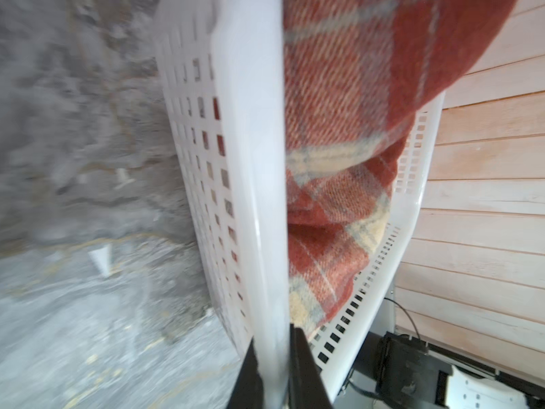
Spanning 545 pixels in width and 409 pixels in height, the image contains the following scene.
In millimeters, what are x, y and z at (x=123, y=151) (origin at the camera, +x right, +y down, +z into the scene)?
(-93, -31, 146)

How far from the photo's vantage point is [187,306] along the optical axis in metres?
0.18

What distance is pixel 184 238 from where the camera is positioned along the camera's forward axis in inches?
7.00

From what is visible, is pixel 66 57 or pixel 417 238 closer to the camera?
pixel 66 57

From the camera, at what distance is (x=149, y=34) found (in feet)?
0.50

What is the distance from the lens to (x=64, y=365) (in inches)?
5.18

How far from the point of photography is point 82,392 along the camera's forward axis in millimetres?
138

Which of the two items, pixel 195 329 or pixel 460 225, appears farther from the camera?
pixel 460 225

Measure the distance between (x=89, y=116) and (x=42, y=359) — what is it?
0.418 feet

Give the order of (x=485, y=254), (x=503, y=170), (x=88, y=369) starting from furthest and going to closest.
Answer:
(x=485, y=254), (x=503, y=170), (x=88, y=369)

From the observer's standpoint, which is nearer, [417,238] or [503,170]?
[503,170]

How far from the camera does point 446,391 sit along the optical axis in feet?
0.97

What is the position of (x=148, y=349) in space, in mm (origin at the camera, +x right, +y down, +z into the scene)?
(-89, 97, 164)

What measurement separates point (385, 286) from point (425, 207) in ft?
1.35

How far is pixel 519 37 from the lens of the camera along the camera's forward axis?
371mm

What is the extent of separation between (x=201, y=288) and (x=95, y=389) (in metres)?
0.08

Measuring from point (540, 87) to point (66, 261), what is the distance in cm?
64.7

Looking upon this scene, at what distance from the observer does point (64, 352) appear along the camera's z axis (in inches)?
5.18

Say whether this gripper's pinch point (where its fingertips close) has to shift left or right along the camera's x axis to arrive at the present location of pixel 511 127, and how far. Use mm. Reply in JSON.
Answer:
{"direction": "right", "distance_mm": 433}

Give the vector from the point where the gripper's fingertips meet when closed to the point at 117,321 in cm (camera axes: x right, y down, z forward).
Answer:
(-10.3, 1.9, 5.5)

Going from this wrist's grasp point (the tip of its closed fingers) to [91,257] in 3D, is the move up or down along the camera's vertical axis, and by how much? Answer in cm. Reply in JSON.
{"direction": "up", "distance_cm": 2.3}

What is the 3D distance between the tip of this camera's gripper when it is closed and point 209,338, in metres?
0.13

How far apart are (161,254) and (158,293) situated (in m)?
0.03

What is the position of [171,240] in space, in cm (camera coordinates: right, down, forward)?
(-7.5, 2.5, 17.1)

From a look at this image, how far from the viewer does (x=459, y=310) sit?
1.850ft

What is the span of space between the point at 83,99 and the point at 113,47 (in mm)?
35

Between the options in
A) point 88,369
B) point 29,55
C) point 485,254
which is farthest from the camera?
point 485,254
